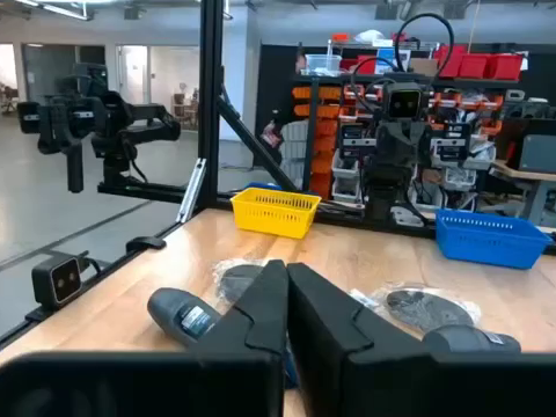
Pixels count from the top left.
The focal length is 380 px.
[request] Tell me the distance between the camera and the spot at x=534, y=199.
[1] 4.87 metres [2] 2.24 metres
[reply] [2] 2.24 metres
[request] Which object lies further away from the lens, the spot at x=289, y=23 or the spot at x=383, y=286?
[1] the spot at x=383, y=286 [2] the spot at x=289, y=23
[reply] [2] the spot at x=289, y=23
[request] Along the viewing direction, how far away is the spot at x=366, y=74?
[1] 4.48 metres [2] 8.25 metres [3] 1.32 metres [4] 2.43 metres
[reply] [4] 2.43 metres
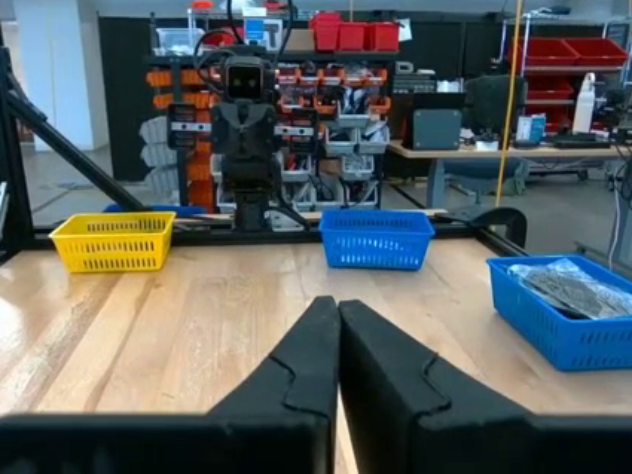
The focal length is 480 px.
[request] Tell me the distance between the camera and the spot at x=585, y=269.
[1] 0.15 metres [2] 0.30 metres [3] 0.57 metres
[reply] [3] 0.57 metres
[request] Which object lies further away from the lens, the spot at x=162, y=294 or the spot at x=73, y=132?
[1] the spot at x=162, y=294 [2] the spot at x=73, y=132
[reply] [2] the spot at x=73, y=132
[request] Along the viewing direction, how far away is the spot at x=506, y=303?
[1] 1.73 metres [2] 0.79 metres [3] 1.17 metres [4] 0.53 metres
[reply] [4] 0.53 metres
